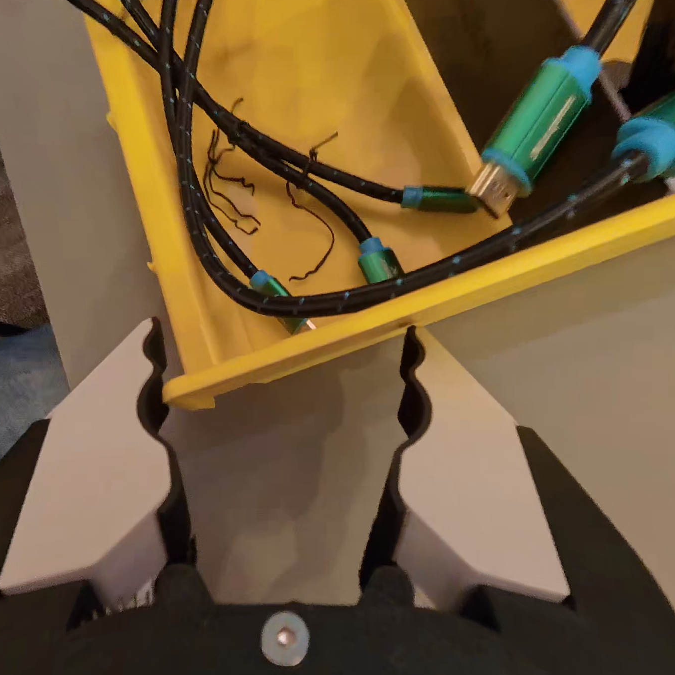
the spot at pixel column 473, row 124–the bin at column 323, row 37 distance: 9.8 cm
measured depth of the spot at pixel column 398, row 59: 22.1 cm
lens-to-spot at pixel column 237, row 343 distance: 16.9 cm
real distance the spot at pixel column 213, row 314 to the spot at pixel column 52, row 511: 10.1 cm
nearer of the bin at column 323, row 37 and the spot at pixel column 52, row 511: The spot at pixel column 52, row 511
camera range gap the spot at pixel column 213, row 314 over the spot at pixel column 498, row 270: 4.8 cm
the spot at pixel column 473, row 124 depth from viewpoint: 19.9 cm
